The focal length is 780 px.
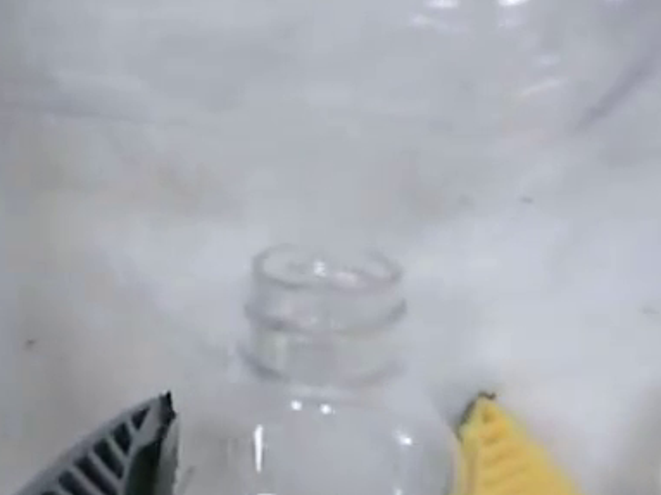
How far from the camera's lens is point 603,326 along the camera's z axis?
125mm

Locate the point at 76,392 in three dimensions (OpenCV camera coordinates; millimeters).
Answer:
(-47, 27, 140)

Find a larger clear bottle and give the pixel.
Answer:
[287,9]

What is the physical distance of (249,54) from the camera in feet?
0.388

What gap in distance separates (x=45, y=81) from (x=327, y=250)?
0.172 feet

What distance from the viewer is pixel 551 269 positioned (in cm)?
12.4

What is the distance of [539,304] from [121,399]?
0.245 ft

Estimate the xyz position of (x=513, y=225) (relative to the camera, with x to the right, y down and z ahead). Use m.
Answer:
(0.028, -0.003, 0.122)

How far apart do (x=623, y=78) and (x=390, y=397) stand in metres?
0.057

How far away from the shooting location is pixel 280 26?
11.6cm

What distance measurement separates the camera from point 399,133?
120mm

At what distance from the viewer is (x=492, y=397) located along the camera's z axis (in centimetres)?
13.1

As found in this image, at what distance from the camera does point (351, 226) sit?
4.92 inches

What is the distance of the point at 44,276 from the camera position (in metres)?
0.133

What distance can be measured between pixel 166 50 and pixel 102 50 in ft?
0.034
